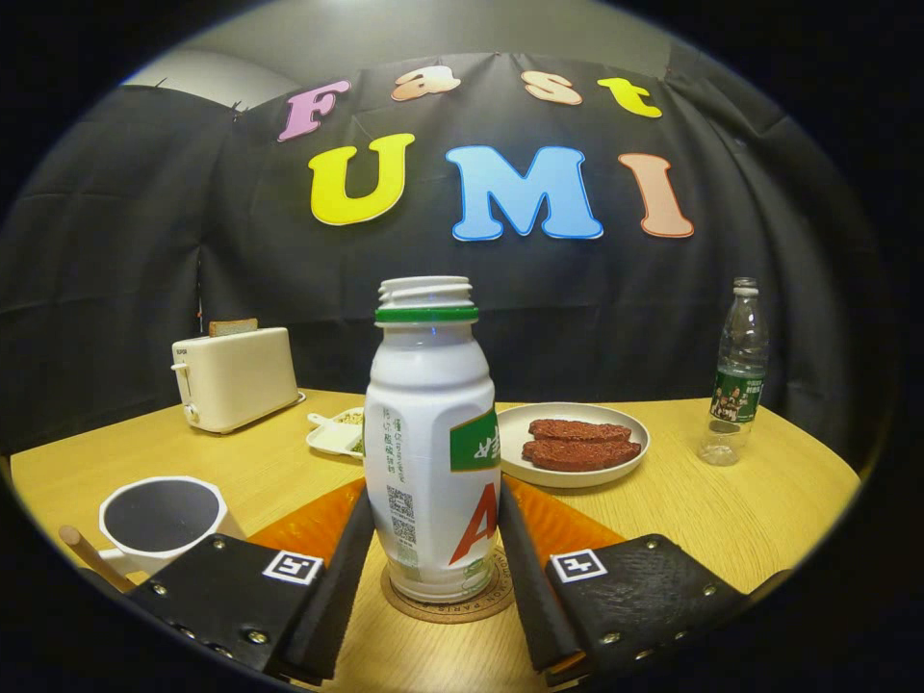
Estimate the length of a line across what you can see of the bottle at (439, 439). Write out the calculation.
Physical size ~ 4.7 cm
Edges: (364, 439), (498, 439)
Size in the image = 498 - 364 = 134 px
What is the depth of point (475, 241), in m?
0.655
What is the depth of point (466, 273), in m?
0.672
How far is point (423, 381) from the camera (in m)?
0.097
